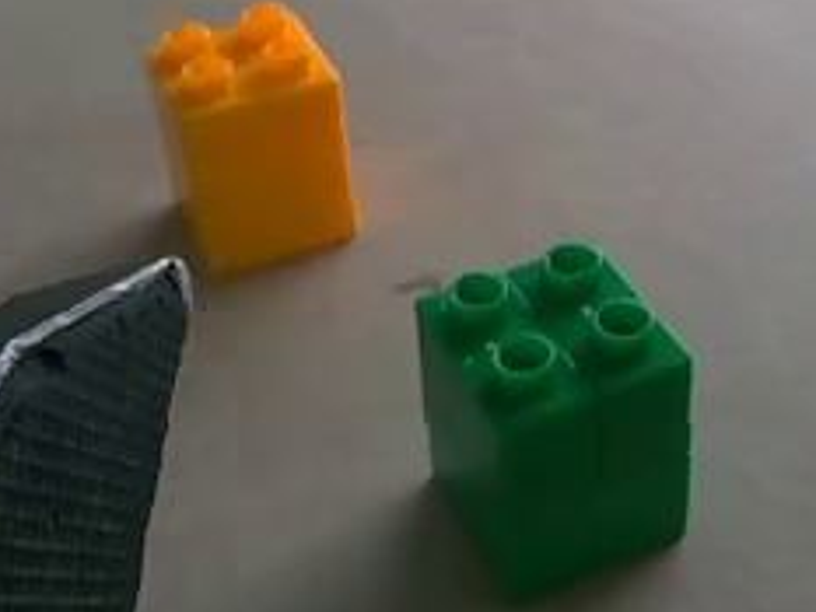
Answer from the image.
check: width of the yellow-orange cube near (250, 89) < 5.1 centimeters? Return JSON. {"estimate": true}
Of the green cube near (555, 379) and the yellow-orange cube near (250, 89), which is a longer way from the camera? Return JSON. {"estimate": "yellow-orange cube"}
